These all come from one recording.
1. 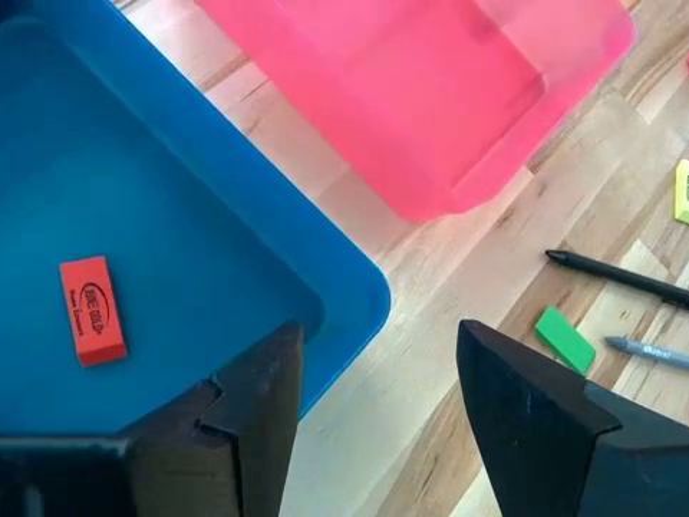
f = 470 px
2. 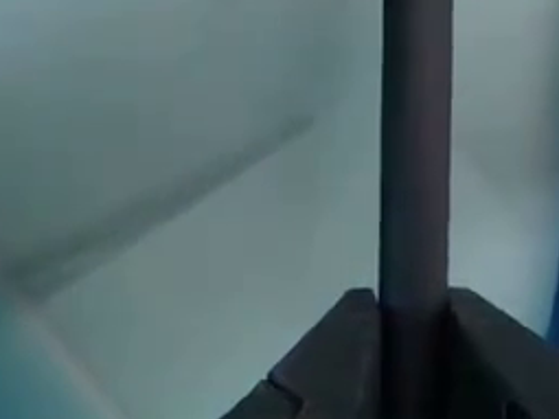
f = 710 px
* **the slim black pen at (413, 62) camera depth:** 0.095 m
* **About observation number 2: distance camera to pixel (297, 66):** 0.130 m
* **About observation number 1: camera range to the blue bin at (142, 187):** 0.248 m
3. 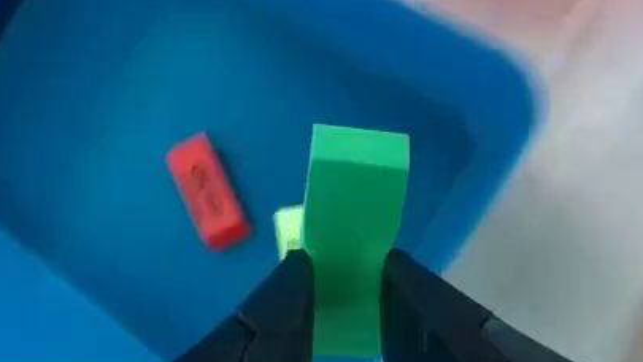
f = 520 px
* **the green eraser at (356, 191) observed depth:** 0.098 m
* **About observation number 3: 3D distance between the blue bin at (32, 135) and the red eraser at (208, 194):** 0.108 m
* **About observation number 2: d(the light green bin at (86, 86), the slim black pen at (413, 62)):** 0.063 m
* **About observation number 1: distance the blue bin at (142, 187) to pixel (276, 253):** 0.079 m
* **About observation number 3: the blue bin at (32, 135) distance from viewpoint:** 0.258 m
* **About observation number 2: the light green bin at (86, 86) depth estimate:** 0.130 m
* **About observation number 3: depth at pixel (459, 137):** 0.214 m
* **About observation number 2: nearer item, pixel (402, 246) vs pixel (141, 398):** pixel (402, 246)
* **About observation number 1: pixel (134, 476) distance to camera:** 0.034 m
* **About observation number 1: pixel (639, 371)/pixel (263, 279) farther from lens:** pixel (639, 371)
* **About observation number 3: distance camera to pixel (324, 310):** 0.105 m
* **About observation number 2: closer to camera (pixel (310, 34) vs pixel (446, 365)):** pixel (446, 365)
